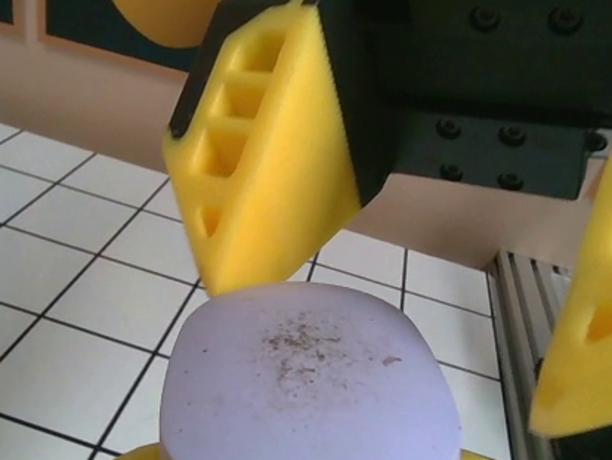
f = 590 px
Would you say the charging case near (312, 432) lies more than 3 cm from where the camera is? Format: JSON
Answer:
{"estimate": true}
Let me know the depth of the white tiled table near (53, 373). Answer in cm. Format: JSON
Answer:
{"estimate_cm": 42.2}
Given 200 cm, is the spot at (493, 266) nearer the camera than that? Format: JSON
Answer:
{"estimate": true}
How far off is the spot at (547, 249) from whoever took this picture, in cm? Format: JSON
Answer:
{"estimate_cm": 75.5}
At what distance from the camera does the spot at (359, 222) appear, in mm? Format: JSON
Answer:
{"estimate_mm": 778}
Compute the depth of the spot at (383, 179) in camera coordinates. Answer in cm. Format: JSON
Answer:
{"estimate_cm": 17.1}
